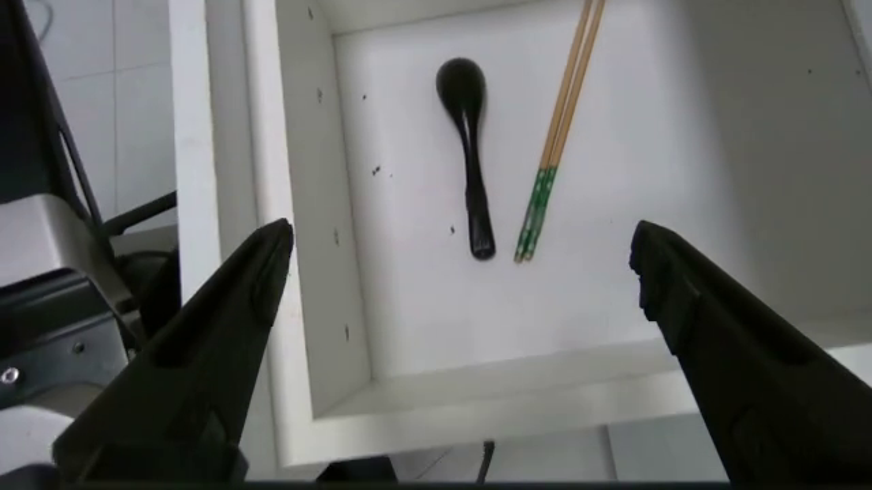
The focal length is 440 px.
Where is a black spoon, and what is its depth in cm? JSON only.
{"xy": [461, 76], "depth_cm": 34.8}
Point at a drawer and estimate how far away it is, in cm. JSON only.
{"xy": [440, 349], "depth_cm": 33.9}
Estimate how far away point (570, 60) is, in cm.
35.9
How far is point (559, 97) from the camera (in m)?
0.356
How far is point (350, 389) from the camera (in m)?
0.266
